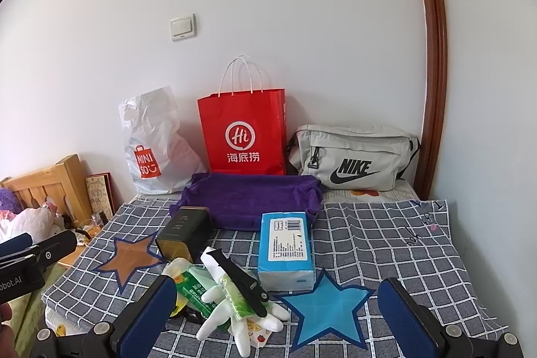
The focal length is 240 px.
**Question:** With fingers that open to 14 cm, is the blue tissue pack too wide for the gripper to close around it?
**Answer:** no

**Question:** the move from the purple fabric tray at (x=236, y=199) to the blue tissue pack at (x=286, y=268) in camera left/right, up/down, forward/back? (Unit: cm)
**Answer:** right: 12.6 cm; down: 11.9 cm; back: 27.9 cm

